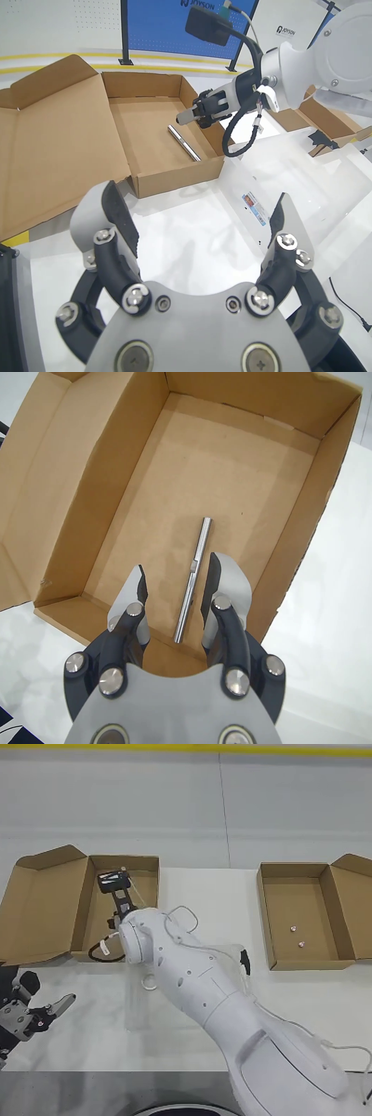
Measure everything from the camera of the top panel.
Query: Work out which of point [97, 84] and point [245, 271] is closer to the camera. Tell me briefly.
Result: Between point [97, 84] and point [245, 271], the one closer to the camera is point [245, 271].
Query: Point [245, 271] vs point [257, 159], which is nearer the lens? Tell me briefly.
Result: Of point [257, 159] and point [245, 271], the one nearer the lens is point [245, 271].
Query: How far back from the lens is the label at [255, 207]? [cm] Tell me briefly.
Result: Along the camera's viewing axis, the label at [255, 207] is 26.5 centimeters out.
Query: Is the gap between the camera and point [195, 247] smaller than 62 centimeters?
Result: Yep.
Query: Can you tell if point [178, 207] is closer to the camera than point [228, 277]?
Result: Nope.
